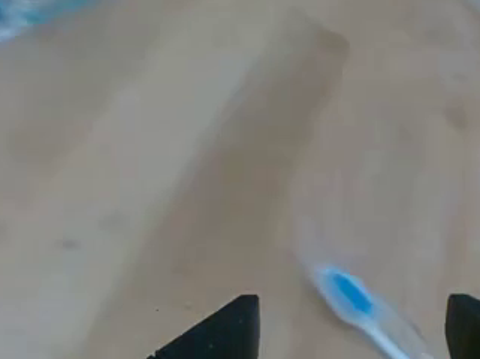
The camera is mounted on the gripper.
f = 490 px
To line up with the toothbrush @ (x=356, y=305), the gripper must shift right.
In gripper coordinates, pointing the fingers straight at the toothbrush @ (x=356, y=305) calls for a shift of 1cm right and 6cm down.
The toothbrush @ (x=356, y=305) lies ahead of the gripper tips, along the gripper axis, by 10cm.
